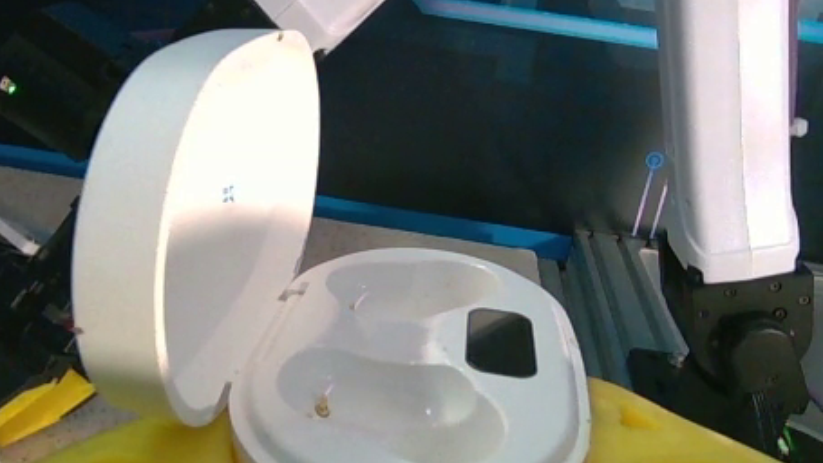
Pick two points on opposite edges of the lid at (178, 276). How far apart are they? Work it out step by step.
True span ≈ 3.9 cm
Endpoints: (146, 413), (238, 32)
Span in the image = √((238 - 146)² + (413 - 32)²) = 392 px
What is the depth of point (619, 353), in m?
0.54
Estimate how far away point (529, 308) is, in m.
0.09
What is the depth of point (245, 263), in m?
0.10
